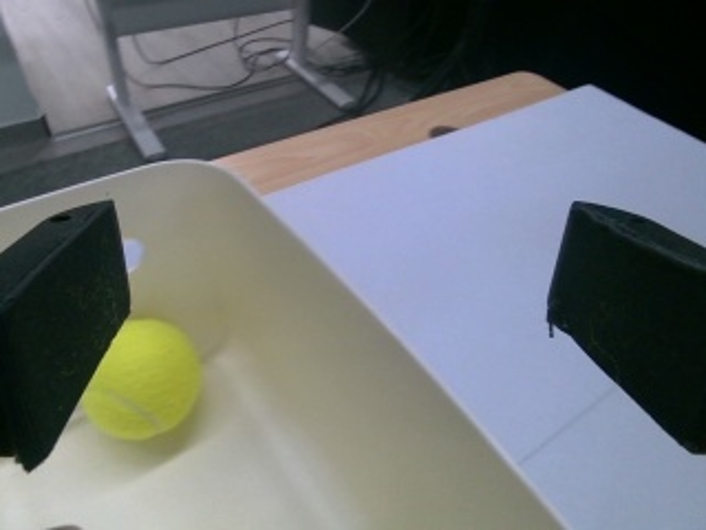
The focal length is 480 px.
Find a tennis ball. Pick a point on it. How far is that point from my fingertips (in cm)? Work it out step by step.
Where the fingertips would meet: at (329, 244), depth ≈ 10.8 cm
Tennis ball: at (142, 391), depth ≈ 25.4 cm
Forward = object depth - fingertip depth = 25.4 - 10.8 = 14.6 cm
Right of the fingertips ≈ -9.3 cm
Down from the fingertips ≈ 7.2 cm
Distance = √(forward² + right² + down²) = √(14.6² + (-9.3)² + 7.2²) = 18.7 cm
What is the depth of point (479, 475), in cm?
15.6
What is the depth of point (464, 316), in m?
0.37
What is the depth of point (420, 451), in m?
0.19
